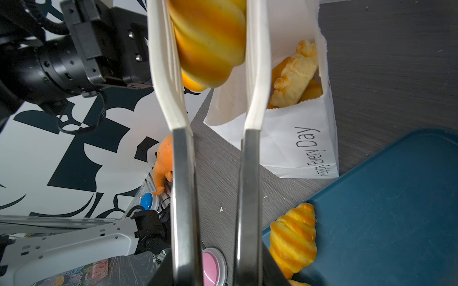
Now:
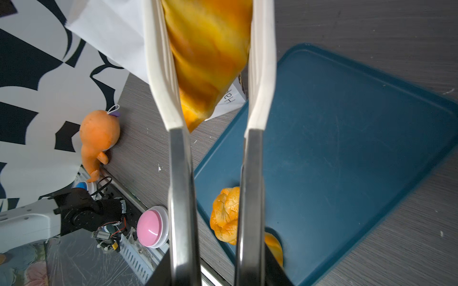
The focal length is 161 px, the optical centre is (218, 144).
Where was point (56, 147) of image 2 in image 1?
[135, 157]
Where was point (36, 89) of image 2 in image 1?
[133, 110]
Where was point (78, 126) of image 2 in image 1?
[154, 142]
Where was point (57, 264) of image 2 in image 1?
[116, 256]
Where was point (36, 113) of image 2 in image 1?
[129, 129]
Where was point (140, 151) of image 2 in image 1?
[204, 182]
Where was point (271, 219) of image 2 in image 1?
out of view
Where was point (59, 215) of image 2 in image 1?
[137, 239]
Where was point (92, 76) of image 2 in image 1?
hidden
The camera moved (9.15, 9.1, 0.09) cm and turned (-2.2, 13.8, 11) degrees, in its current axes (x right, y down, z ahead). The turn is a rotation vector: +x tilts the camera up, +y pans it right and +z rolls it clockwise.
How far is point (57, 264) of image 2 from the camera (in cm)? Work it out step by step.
Match in image 1: (116, 256)
Lens distortion: small, but non-square pixels can throw off triangulation
Estimated depth: about 55.3 cm
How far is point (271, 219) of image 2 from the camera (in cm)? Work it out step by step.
Match in image 1: out of view, so can't triangulate
Estimated depth: about 27.7 cm
